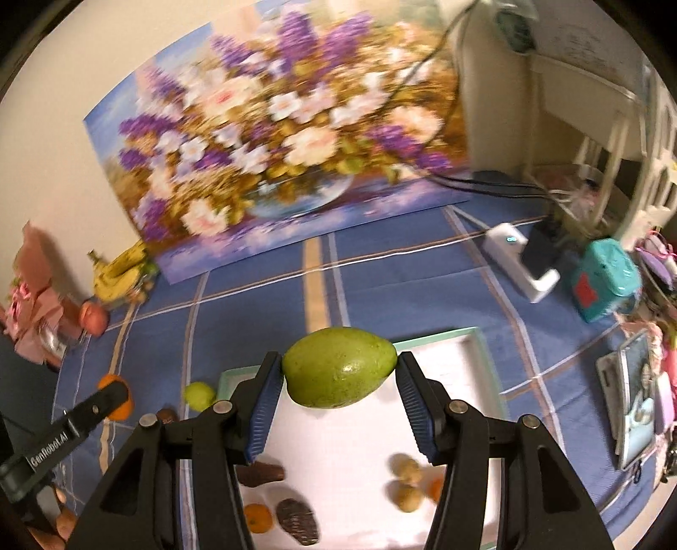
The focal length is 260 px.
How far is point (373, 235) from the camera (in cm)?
38.2
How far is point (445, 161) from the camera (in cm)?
33.8
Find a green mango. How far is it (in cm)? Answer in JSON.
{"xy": [332, 367], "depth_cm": 9.8}
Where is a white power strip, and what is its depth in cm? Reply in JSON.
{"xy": [504, 243], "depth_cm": 28.8}
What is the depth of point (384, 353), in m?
0.106
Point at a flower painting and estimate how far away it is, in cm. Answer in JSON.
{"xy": [280, 125], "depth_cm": 29.2}
